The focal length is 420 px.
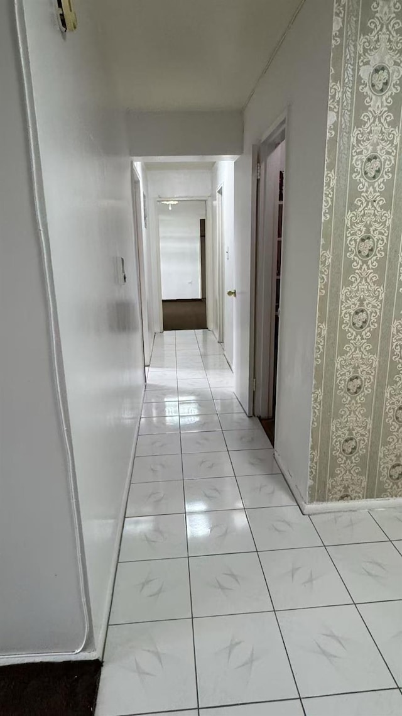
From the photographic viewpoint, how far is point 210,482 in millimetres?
2432

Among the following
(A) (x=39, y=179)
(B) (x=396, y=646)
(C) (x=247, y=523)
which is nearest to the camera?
(A) (x=39, y=179)

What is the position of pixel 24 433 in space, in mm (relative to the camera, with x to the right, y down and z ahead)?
(-490, 209, 1181)

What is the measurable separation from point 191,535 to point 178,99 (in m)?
2.73

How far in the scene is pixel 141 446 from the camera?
2.88 meters

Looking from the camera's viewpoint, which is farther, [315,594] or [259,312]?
[259,312]

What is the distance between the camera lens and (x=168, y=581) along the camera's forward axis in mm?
1732

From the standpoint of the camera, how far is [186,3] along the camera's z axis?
179cm

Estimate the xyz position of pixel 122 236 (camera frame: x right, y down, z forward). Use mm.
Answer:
(-474, -733, 2555)

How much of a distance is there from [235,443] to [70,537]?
173 cm

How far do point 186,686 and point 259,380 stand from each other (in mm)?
2165

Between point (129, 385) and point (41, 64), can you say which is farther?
point (129, 385)

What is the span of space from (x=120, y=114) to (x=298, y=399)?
2.11 metres

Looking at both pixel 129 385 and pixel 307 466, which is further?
pixel 129 385

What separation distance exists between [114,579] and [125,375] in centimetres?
113

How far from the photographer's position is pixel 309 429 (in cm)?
205

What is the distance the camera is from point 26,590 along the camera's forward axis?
52.5 inches

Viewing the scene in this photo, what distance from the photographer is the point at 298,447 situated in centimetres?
223

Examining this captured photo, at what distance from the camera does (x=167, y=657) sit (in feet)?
4.66

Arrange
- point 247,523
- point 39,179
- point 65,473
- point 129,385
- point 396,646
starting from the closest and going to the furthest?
1. point 39,179
2. point 65,473
3. point 396,646
4. point 247,523
5. point 129,385

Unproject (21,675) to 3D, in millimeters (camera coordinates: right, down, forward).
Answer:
(-573, 1013, 1356)

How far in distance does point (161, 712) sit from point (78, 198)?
160cm

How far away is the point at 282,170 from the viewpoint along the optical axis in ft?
10.8
